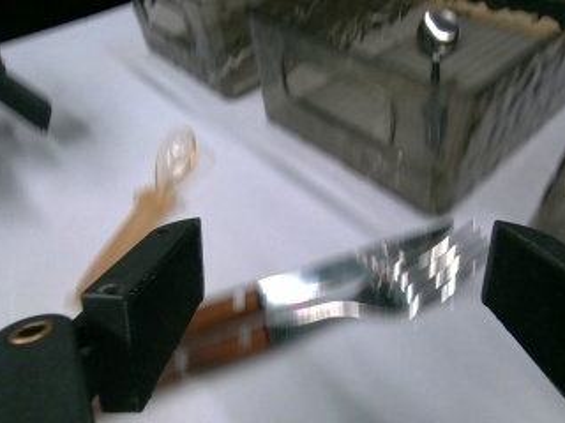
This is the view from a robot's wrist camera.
Prompt: In this picture, how far from the camera is the point at [101, 117]?
Response: about 12.3 inches

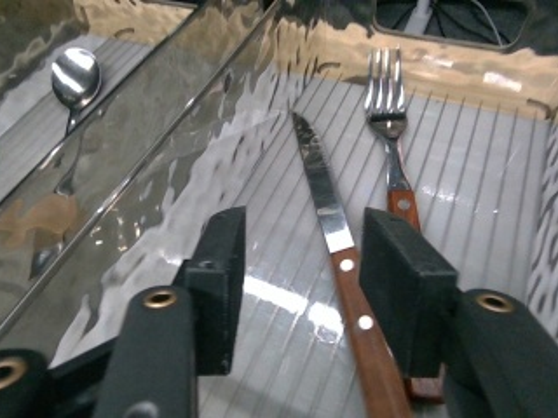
Prompt: In this picture, how far from the camera is the knife located at [339, 262]?
Response: about 7.2 inches

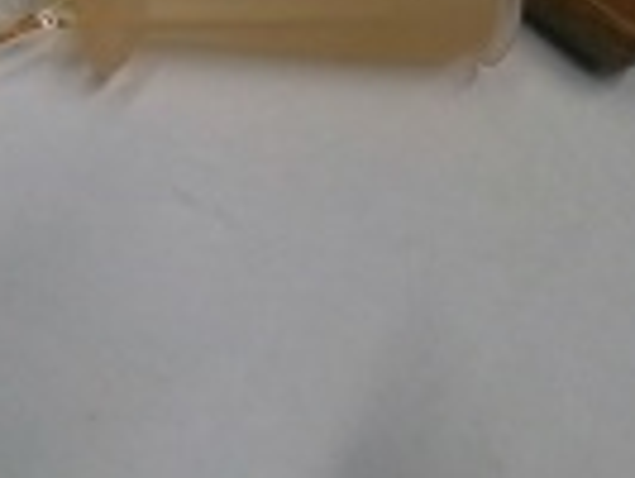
Prompt: In this picture, how far from the camera is the translucent amber plastic spoon located at [155, 7]?
Response: about 6.9 inches

